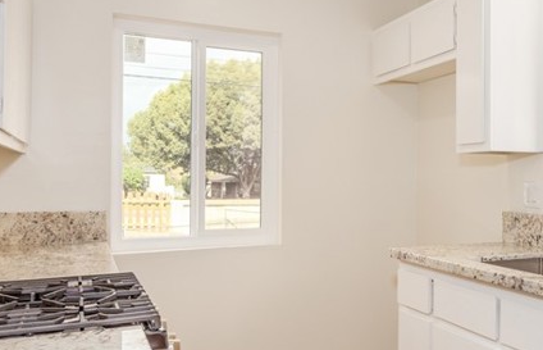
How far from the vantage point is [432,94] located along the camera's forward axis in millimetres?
3666

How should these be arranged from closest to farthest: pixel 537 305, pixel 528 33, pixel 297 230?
pixel 537 305 → pixel 528 33 → pixel 297 230

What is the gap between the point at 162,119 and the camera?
362cm

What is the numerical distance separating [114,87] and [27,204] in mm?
732

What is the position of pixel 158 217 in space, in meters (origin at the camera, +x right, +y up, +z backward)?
(-0.57, -0.23, -3.59)

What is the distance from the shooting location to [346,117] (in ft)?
12.3

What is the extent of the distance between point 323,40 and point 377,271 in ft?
4.73

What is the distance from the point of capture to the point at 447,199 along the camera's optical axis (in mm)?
3474

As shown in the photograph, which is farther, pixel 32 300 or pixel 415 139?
pixel 415 139

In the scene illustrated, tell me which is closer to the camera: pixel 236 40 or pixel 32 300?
pixel 32 300

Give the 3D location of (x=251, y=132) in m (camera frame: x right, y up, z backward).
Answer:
(-0.09, 0.25, -3.76)

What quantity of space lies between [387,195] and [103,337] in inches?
107

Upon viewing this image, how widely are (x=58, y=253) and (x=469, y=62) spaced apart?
1966 mm

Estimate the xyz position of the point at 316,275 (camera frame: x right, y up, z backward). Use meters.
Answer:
(0.29, -0.60, -3.70)

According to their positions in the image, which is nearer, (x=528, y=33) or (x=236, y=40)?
(x=528, y=33)

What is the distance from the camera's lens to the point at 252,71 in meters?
3.76

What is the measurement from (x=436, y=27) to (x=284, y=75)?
101 cm

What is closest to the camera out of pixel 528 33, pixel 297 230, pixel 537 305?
pixel 537 305

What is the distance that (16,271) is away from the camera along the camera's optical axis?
7.72 ft

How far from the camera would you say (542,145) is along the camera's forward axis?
2.63m

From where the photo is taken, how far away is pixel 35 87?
10.8ft

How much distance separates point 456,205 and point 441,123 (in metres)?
0.52

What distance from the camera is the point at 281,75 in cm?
368
